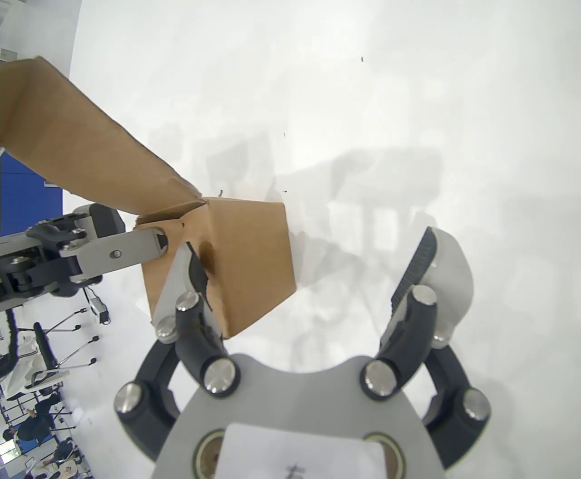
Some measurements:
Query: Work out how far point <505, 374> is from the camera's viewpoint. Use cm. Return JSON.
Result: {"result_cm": 12.7}
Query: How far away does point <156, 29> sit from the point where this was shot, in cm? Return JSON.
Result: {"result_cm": 25.1}
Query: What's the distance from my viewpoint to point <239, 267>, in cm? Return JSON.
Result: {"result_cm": 13.5}
